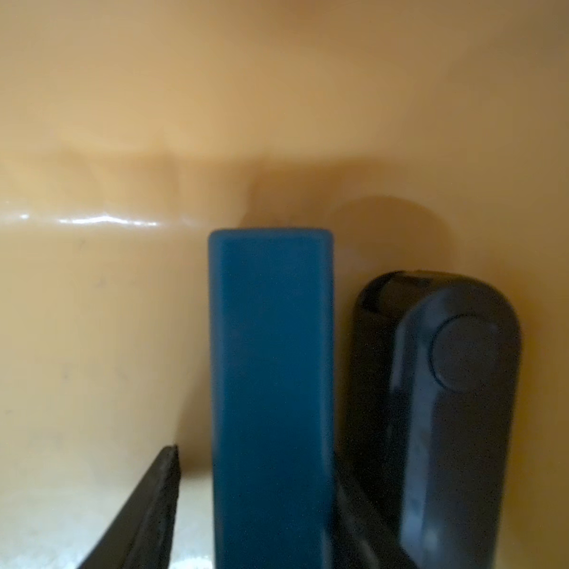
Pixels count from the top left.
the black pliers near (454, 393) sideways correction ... 4.5 cm to the right
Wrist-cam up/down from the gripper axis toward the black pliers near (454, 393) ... up
